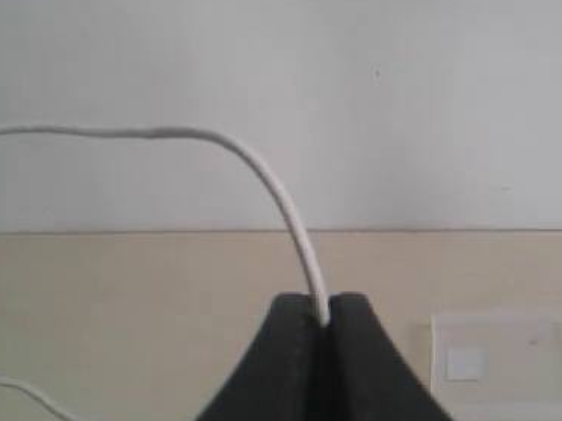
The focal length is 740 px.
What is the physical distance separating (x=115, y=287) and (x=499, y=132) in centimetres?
39.9

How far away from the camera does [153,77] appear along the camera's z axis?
0.70 meters

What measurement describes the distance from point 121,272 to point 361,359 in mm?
705

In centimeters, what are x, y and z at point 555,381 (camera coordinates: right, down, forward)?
(18.9, 11.7, 52.0)

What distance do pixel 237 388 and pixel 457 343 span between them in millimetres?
510

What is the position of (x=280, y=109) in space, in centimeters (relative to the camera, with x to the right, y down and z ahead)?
(-0.1, -9.3, 67.8)

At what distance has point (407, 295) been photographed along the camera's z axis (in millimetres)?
635

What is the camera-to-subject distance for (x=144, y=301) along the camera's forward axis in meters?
0.72

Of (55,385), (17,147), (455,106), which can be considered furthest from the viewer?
(17,147)

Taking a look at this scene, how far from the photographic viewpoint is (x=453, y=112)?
0.62 metres

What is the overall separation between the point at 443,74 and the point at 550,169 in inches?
4.87

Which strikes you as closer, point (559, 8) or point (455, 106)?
point (559, 8)

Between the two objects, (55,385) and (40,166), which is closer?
(55,385)

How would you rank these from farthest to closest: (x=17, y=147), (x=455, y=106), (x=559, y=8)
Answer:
(x=17, y=147) → (x=455, y=106) → (x=559, y=8)

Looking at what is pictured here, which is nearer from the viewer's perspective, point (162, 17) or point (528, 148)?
point (528, 148)

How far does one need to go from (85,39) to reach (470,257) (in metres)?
0.41

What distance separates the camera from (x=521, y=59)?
57.0cm

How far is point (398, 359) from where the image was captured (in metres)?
0.10

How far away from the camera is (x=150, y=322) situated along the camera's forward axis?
2.283ft

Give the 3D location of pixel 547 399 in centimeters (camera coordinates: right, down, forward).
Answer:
(18.0, 12.7, 51.1)

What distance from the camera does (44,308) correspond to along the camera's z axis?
2.486ft

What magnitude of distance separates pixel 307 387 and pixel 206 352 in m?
0.56

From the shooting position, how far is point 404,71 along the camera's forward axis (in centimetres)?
61.2
